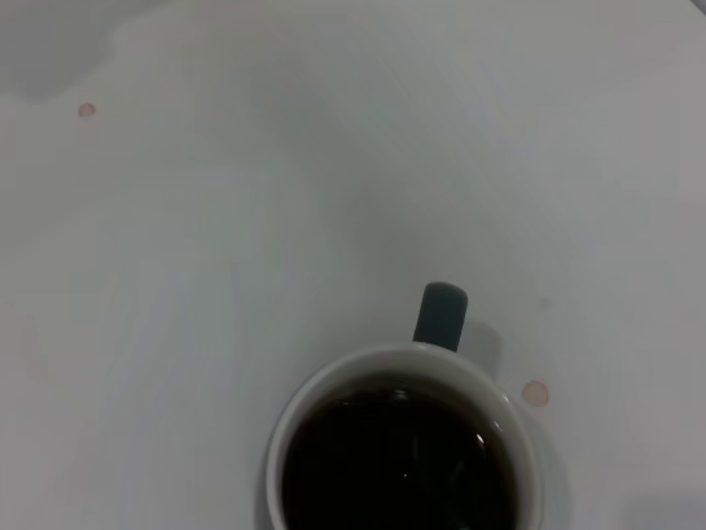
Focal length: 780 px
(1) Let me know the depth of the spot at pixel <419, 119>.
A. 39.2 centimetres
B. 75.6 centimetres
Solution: A.
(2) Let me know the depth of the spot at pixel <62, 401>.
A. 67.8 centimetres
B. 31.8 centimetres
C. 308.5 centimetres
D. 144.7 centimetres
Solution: B.
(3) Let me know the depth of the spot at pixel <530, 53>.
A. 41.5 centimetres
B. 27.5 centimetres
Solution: A.
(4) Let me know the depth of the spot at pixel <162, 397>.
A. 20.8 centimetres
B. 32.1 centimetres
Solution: B.
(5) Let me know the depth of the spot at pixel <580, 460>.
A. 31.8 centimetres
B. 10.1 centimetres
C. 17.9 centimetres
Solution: A.
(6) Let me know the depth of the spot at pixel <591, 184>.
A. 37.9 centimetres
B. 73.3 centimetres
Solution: A.
